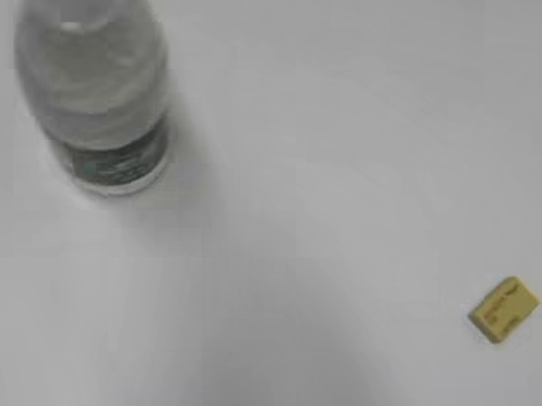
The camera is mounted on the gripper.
Judging from the image, the eraser @ 504,308 is about 3.4 cm long.
Relative to the camera, the eraser @ 504,308 sits at a depth of 38.6 cm.
The eraser @ 504,308 measures 2.3 cm across.
